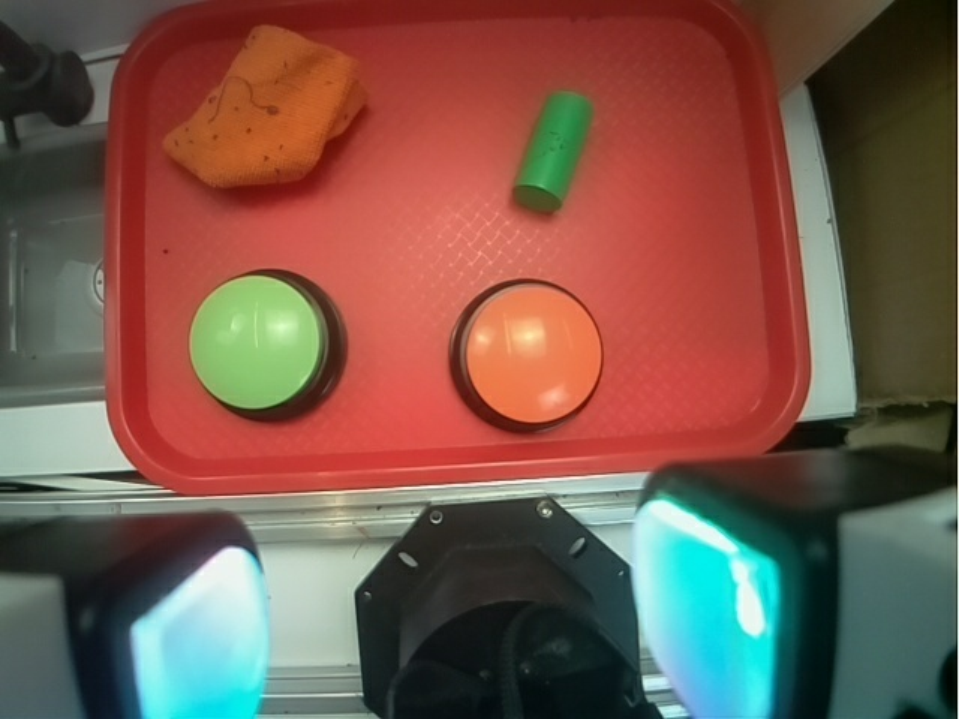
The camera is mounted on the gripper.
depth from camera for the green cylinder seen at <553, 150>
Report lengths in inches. The depth is 10.9 inches.
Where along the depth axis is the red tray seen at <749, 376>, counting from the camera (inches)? About 11.6 inches from the camera.
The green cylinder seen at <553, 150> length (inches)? around 2.8 inches
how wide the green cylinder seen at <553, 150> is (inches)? roughly 1.2 inches
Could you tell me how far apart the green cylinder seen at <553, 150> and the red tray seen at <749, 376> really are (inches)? Roughly 7.1 inches in a straight line.
